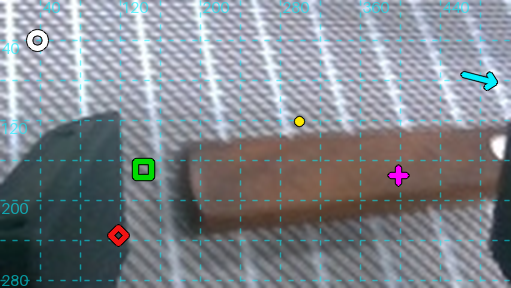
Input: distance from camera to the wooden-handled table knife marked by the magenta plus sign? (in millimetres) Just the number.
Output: 117
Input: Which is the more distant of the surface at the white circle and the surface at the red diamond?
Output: surface at the white circle
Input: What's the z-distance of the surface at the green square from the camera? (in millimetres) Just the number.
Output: 120
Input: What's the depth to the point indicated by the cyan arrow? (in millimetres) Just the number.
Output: 146
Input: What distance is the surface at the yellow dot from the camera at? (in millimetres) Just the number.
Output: 131
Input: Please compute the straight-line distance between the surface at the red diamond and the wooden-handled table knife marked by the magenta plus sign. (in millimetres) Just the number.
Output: 50
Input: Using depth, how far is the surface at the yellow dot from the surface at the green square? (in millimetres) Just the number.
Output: 33
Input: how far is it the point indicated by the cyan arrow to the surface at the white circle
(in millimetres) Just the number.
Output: 99
